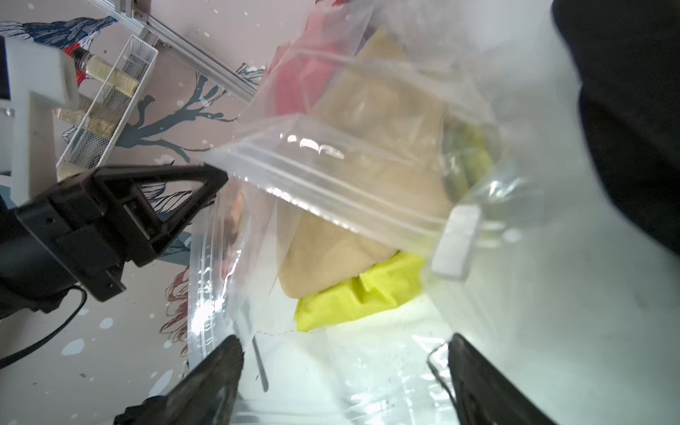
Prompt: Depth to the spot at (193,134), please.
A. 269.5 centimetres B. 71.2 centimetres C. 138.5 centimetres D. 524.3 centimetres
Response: B. 71.2 centimetres

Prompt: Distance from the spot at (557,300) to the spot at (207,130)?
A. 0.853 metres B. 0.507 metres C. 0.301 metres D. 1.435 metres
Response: A. 0.853 metres

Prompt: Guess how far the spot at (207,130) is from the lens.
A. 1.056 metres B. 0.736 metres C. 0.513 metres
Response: B. 0.736 metres

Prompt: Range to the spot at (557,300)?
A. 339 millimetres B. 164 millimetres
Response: B. 164 millimetres

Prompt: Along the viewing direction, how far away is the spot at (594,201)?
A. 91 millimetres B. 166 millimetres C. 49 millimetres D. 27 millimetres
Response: B. 166 millimetres

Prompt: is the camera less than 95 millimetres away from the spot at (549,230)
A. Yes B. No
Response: B. No

